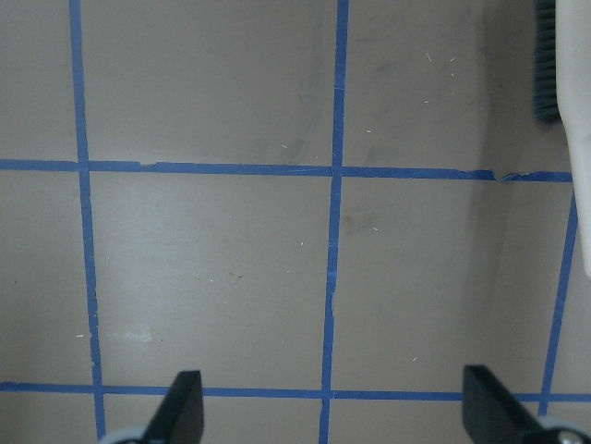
Compute the depth of the surface at 528,79 in camera coordinates. Measure in millimeters. The surface at 528,79 lies at roughly 395 mm from the camera.
Checking: how far is the surface at 473,225 from my camera right now (millimeters)? The depth of the surface at 473,225 is 423 mm.
Calculate the distance from the surface at 528,79 to the surface at 473,225. Measure in millimeters. The actual distance between the surface at 528,79 and the surface at 473,225 is close to 144 mm.
Can you tell how far the surface at 18,258 is from the camera (millimeters)? Looking through the camera, the surface at 18,258 is about 430 mm away.
Find the distance between the surface at 475,206 and the camera. Measure in millimeters. The range from the camera to the surface at 475,206 is 419 mm.
Depth reading at the surface at 286,23 (millimeters)? From the lens, the surface at 286,23 is about 386 mm away.
How far away from the viewer does the surface at 69,81 sit (millimeters)? The distance between the lens and the surface at 69,81 is 396 mm.
